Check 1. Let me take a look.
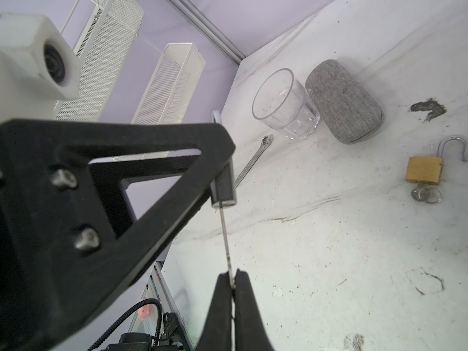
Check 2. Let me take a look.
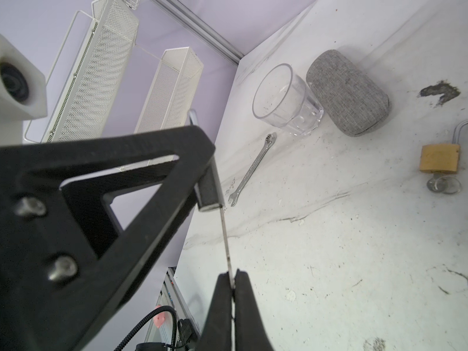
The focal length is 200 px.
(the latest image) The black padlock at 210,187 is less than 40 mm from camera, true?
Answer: No.
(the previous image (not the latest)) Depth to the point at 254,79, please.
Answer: 566 mm.
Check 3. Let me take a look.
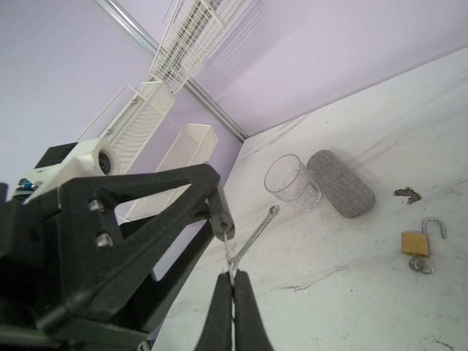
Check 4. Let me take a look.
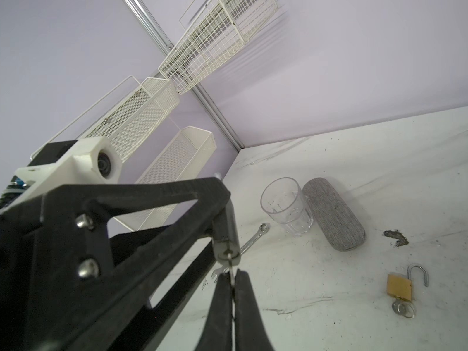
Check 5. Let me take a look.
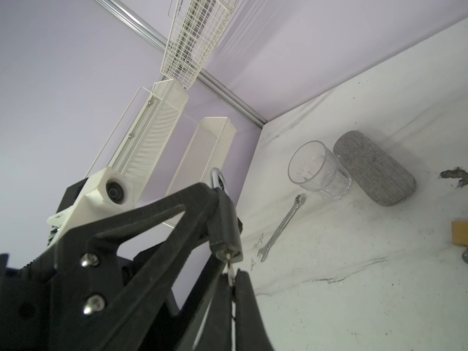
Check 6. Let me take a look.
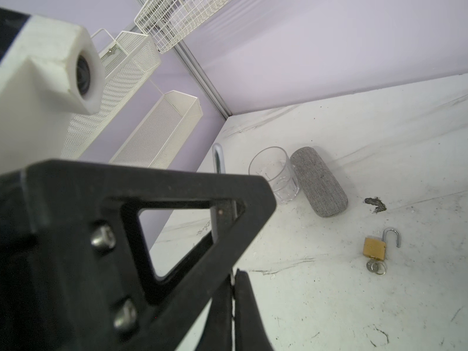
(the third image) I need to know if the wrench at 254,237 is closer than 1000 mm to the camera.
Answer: Yes.
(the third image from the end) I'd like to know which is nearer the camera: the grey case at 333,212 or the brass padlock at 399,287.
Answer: The brass padlock.
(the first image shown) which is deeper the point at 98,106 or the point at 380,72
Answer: The point at 98,106.
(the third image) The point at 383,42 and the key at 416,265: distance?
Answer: 403 mm.
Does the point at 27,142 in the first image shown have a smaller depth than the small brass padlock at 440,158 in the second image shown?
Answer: Yes.
